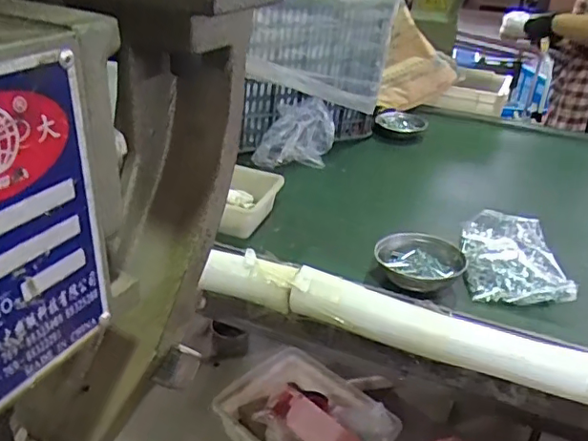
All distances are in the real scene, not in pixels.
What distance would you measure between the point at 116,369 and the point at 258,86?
43.80 inches

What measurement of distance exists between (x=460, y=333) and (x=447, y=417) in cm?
119.3

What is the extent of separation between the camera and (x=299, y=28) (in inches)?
47.22

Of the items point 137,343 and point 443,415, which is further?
point 443,415

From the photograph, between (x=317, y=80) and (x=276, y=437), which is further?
(x=276, y=437)

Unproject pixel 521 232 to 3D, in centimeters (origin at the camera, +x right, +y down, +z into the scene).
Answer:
(46.0, 2.4, 111.3)

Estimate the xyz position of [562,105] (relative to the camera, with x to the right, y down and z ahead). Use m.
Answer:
(1.184, -0.507, 2.429)

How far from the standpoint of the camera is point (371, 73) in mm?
1468

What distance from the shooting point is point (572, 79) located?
91.45 inches

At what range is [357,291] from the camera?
897mm

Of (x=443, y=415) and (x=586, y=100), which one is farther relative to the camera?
(x=586, y=100)

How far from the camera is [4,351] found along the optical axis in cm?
18.2

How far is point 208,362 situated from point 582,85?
1.88 metres

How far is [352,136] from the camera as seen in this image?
5.146ft

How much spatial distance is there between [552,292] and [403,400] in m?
1.08

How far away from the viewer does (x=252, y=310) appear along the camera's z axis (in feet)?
3.15

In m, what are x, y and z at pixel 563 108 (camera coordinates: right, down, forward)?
(1.195, -0.497, 2.441)

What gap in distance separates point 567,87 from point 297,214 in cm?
177.1

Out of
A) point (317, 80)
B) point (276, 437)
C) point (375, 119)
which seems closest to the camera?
point (317, 80)

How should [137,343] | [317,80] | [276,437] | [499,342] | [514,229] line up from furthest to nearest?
[276,437] → [317,80] → [514,229] → [499,342] → [137,343]

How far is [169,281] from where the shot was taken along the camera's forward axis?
260 millimetres

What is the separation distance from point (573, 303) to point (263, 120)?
820mm

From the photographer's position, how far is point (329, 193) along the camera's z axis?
50.77 inches
